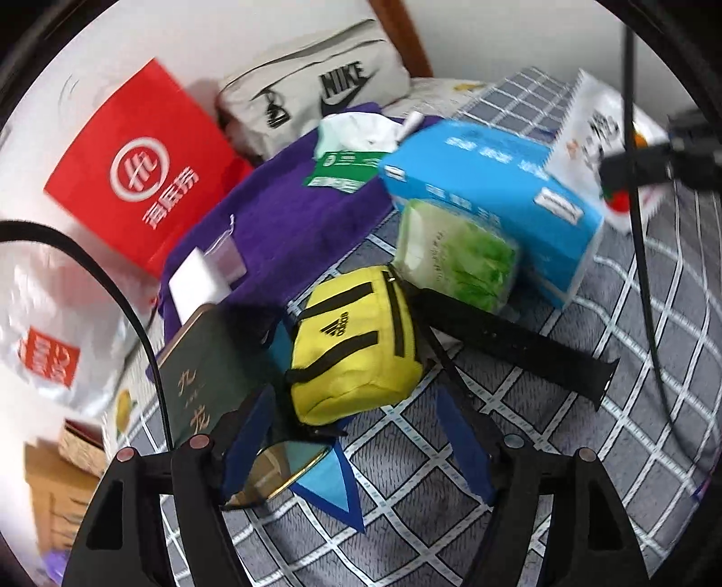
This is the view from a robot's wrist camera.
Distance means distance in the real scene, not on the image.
From the point at [509, 218] to the point at [195, 389] it is twenty centimetres.
From the viewpoint of this photo, the point at [429, 529] is eleven centimetres away.
Comparing the point at [286, 321] with the point at [354, 470], the nearer to the camera is the point at [354, 470].
The scene depth at the point at [220, 373] is fourteen centimetres.
The Euclidean distance from the point at [354, 470] to the point at [286, 321] measures thirteen centimetres.
In this image, the depth of the point at [195, 389] is roughly fourteen centimetres.
The actual distance between the point at [220, 373] and the point at [419, 101] is close to forty-six centimetres.
Comparing the point at [419, 101] with the point at [509, 218], the object at greater depth is the point at [419, 101].
